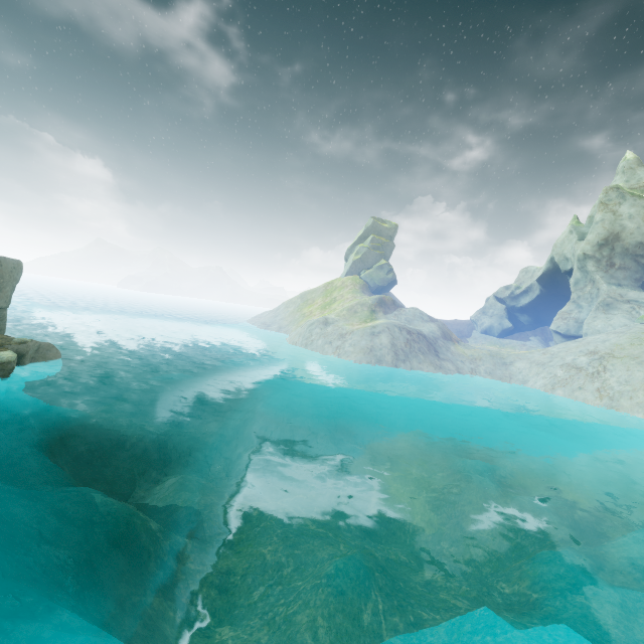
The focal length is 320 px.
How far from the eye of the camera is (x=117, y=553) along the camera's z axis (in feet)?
35.6

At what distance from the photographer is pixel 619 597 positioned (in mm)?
10508

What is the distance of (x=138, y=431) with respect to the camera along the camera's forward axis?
23156 millimetres

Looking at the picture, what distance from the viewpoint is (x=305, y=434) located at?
24.6 m

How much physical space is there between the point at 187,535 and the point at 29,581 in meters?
8.66

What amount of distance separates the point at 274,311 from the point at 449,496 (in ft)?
175

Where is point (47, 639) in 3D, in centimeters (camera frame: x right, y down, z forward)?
(-459, 531, 539)

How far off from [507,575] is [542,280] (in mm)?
55520

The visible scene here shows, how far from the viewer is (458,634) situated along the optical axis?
718 cm

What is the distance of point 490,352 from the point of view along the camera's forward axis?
39.0 metres

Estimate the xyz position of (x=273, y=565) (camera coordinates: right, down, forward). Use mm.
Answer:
(-2067, 10294, 13641)

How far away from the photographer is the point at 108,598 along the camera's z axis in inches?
362

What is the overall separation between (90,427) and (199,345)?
36225mm

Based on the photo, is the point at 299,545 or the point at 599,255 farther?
the point at 599,255

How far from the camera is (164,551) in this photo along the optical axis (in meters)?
12.7

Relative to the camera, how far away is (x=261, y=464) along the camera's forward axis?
2373cm

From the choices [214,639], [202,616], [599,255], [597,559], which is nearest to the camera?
[214,639]

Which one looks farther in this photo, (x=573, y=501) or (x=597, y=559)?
(x=573, y=501)

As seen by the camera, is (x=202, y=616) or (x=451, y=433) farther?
(x=451, y=433)

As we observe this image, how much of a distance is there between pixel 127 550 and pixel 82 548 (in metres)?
2.08

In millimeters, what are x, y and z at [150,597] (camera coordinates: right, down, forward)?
(-5636, 9041, 10578)

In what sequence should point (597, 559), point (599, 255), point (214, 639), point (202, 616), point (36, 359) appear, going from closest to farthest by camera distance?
point (214, 639) < point (202, 616) < point (597, 559) < point (36, 359) < point (599, 255)

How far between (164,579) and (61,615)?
6916mm
